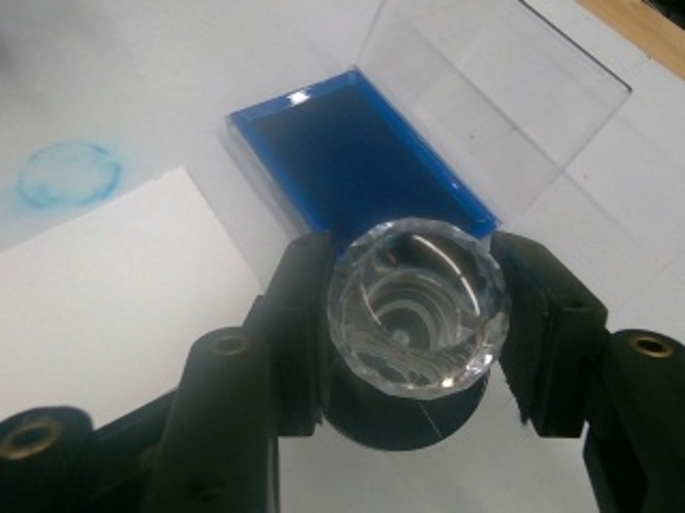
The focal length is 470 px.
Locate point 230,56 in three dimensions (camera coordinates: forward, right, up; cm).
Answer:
(30.4, -7.2, 12.9)

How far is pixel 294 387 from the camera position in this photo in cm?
7.9

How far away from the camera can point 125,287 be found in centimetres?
22.0

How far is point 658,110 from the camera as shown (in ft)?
1.011

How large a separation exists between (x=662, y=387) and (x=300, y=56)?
301 mm

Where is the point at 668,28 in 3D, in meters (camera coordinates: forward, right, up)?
(0.392, 0.290, 0.203)

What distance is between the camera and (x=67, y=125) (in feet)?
0.875

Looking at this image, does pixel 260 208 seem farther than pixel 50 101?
No

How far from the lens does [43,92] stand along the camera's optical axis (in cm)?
27.8

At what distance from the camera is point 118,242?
0.232 meters

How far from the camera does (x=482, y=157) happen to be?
0.275 m

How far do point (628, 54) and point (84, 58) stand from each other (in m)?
0.379

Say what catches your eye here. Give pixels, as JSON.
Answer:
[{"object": "clear faceted stamp", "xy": [418, 306]}]

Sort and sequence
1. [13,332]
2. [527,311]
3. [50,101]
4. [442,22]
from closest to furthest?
[527,311] < [13,332] < [50,101] < [442,22]

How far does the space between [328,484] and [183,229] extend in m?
0.138

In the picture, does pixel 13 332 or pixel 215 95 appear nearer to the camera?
pixel 13 332

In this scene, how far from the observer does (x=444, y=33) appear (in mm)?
334

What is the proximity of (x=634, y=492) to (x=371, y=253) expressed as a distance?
57 mm
